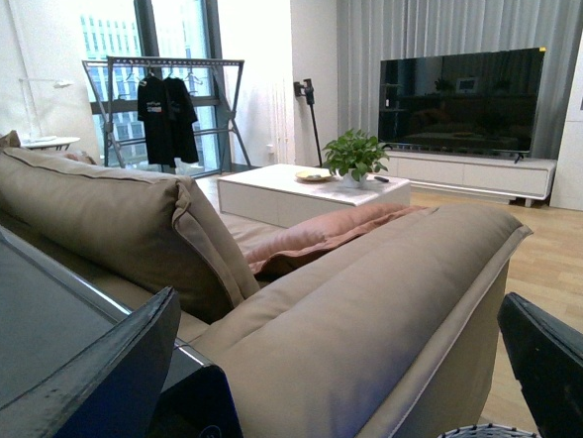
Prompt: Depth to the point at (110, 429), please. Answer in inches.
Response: Approximately 2.8 in.

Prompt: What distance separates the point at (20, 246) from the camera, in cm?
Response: That's 48.6 cm.

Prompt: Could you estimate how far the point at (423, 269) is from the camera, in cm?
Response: Somewhere near 68.0 cm.

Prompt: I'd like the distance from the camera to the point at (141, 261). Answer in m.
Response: That's 0.655 m.

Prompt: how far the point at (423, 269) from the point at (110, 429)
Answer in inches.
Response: approx 26.2 in

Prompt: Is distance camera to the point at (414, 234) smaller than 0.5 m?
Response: no

